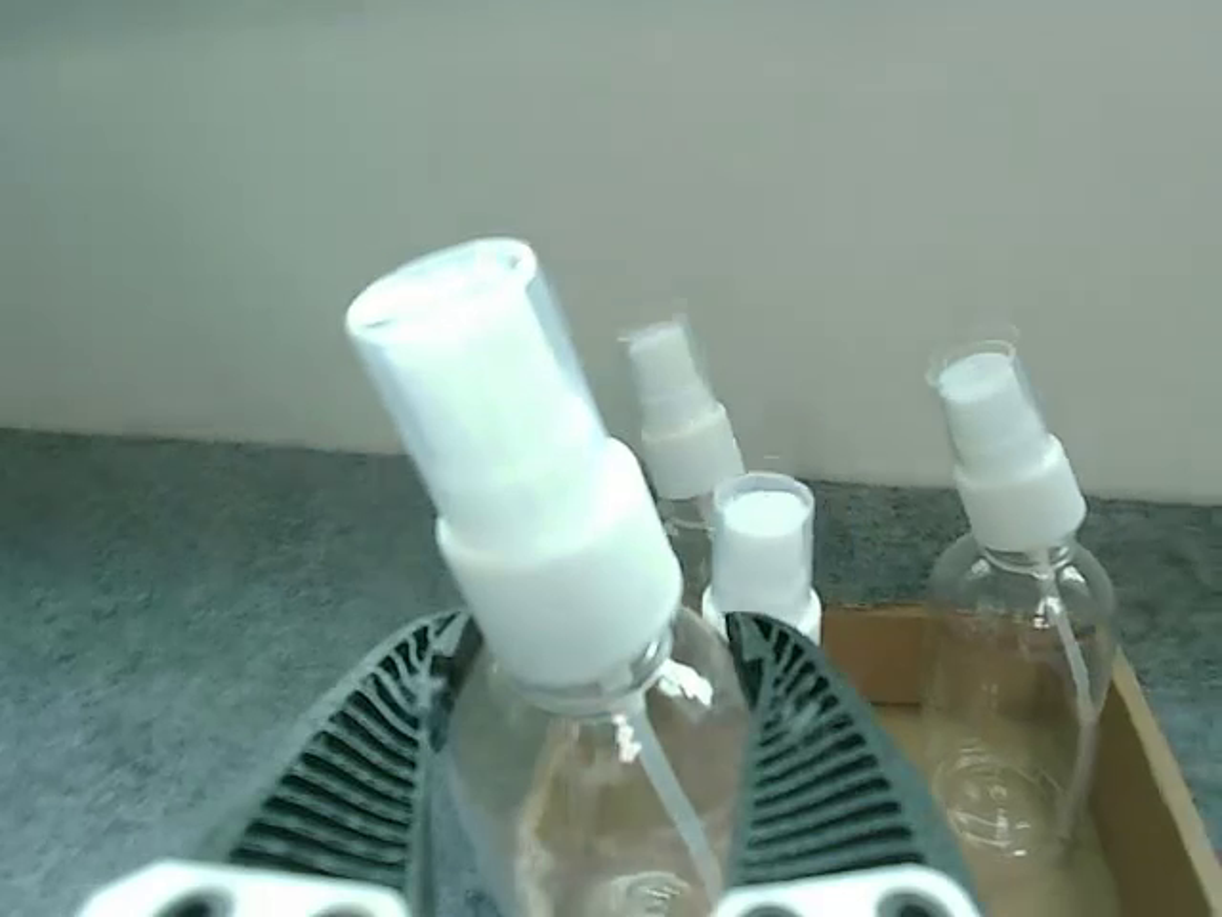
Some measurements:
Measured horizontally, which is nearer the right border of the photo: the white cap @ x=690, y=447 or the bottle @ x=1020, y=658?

The bottle

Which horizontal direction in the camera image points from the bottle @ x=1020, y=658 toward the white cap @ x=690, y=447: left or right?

Left

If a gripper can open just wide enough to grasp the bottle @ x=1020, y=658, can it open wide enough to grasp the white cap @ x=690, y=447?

Yes

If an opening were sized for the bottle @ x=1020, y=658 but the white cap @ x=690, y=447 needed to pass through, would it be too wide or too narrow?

Too wide

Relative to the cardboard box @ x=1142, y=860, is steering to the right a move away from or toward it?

Toward

